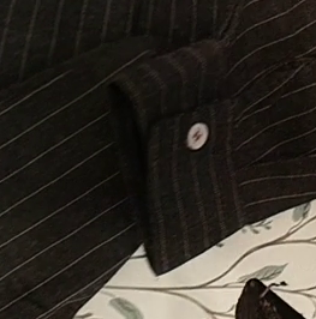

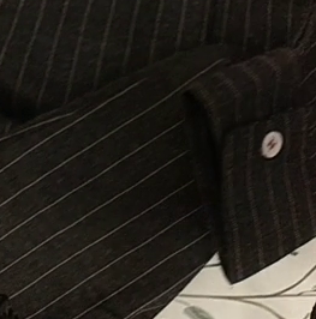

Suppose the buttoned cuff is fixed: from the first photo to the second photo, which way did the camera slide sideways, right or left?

left

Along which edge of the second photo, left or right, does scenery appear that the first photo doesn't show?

left

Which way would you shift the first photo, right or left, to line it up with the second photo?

right

